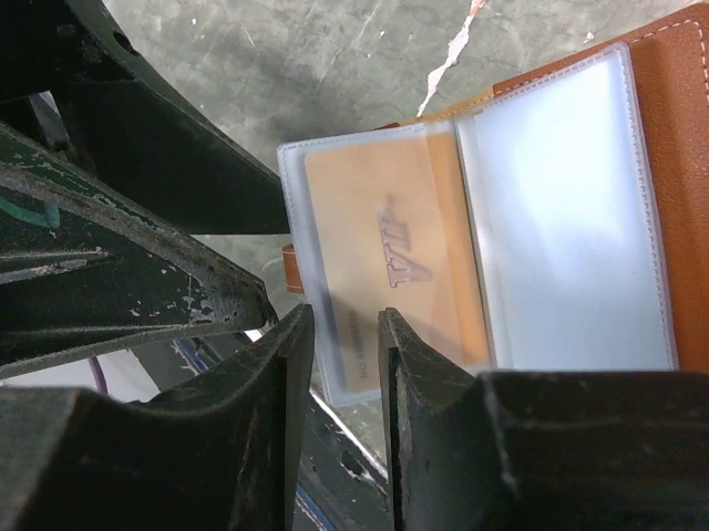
Determine whether the tan credit card lies to the right or left of the gripper in image coordinates. Answer: Right.
Where is the tan credit card relative to the brown card holder at (668, 49) in the image, left or right? Answer: Left.
Which direction on screen, down or up, brings the brown card holder at (668, 49) to the tan credit card? Answer: Down.
